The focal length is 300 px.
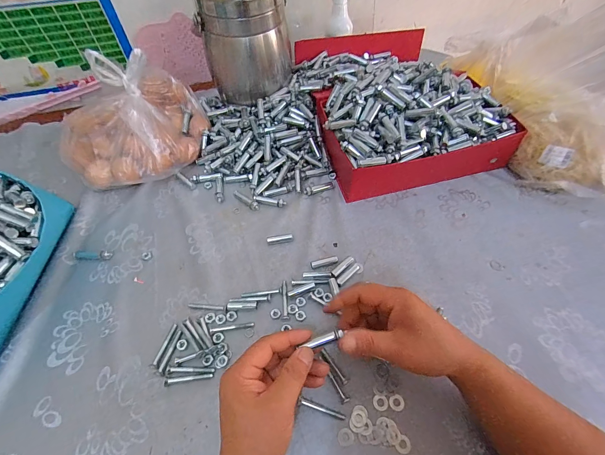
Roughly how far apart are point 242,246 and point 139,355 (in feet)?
0.629

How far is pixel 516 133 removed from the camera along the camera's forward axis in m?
0.482

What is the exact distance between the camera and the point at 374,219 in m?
0.484

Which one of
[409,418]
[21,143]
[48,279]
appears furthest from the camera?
[21,143]

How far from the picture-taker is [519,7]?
829 millimetres

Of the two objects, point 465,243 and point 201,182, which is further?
point 201,182

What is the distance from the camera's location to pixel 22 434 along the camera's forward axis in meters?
0.329

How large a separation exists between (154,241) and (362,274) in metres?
0.323

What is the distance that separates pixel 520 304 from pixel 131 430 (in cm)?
49.8

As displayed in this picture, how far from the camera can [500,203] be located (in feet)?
1.602

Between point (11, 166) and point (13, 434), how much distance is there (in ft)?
1.605

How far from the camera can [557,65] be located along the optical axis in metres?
0.480

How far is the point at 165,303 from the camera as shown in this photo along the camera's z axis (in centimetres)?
40.8

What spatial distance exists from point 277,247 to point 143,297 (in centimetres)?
19.9

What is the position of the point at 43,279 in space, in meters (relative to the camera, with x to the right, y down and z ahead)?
(-0.370, 0.074, 0.429)

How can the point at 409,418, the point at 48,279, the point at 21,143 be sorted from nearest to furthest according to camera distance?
1. the point at 409,418
2. the point at 48,279
3. the point at 21,143

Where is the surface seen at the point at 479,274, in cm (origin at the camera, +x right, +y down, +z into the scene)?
(25.2, 6.7, 41.9)

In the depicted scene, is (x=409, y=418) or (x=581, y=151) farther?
(x=581, y=151)

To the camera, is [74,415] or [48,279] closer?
[74,415]

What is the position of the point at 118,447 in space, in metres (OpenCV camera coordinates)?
(-0.198, 0.236, 0.318)

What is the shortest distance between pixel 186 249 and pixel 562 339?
520 millimetres

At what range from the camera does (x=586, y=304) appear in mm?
389

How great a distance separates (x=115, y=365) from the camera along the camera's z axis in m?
0.366
